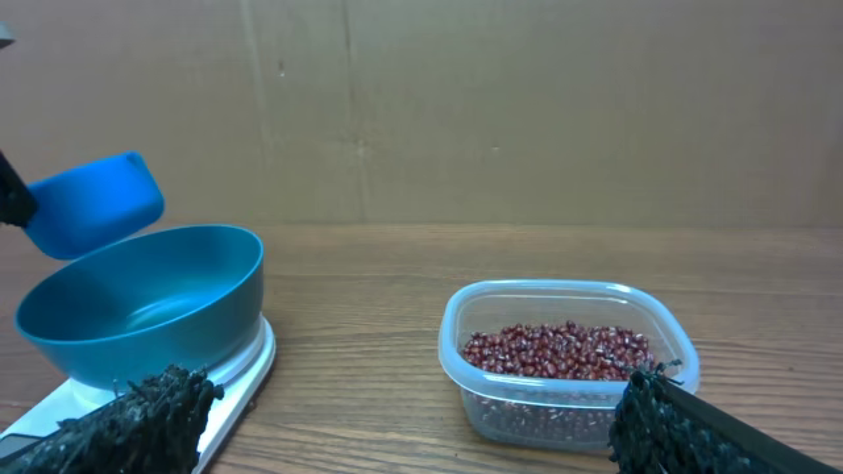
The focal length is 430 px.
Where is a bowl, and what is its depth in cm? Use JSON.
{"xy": [148, 307], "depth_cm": 38.4}
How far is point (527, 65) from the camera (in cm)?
53.7
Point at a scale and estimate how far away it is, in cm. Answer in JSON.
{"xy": [241, 373], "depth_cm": 33.3}
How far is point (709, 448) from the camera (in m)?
0.069
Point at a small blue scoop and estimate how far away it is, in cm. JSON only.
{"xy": [81, 210], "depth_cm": 26.9}
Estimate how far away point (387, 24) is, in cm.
54.2
